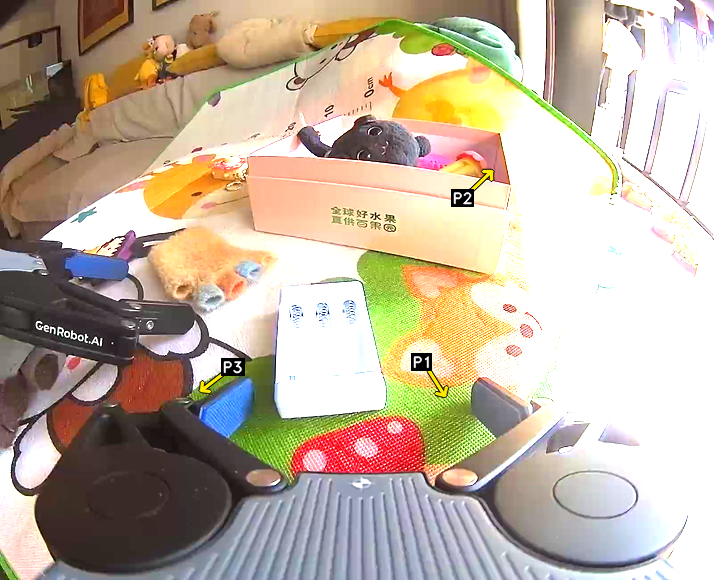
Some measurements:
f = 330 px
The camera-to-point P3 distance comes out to 6 inches.
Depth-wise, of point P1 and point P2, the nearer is point P1.
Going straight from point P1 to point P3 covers 5 inches.
